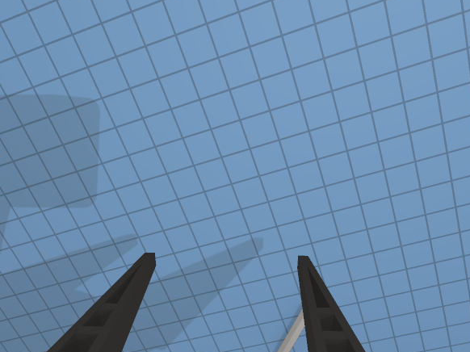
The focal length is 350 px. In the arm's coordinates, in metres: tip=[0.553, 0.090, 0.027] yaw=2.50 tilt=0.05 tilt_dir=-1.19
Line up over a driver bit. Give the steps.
Driver bit: pixel (291, 338)
Where the gripper would land: (235, 221)
Error right in the image ≈ 0.025 m
Error up in the image ≈ -0.054 m
Image right, in the arm's axes = (cos(yaw), sin(yaw)) = (cos(2.50), sin(2.50)) = (-0.801, 0.598)
Image up, in the arm's axes = (-sin(yaw), cos(yaw)) = (-0.598, -0.801)
Move = error right × image right + error up × image up = 0.025 × (-0.801, 0.598) + (-0.054) × (-0.598, -0.801) = (0.012, 0.058) m
Target = tip + move = (0.553, 0.090) + (0.012, 0.058) = (0.565, 0.148) m
Length of the move = √(0.012² + 0.058²) = 0.059 m
Already lined up (within 0.02 m)? 0.059 ≥ 0.02, so no
